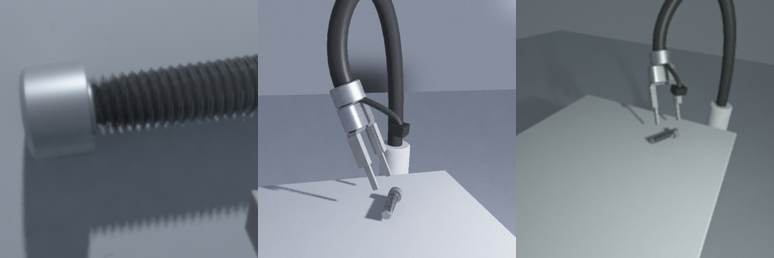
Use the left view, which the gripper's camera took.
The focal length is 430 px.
Find the gripper-frame vertical offset from the pointing axis to the bolt @ 172,94.
1.7 centimetres up
fingertips to the bolt @ 172,94, forward component along the tool axis only?
a: 6.2 centimetres
b: 3.5 centimetres
b
If the gripper were to line up with the bolt @ 172,94, would it shift left or right?
a: right
b: left
a
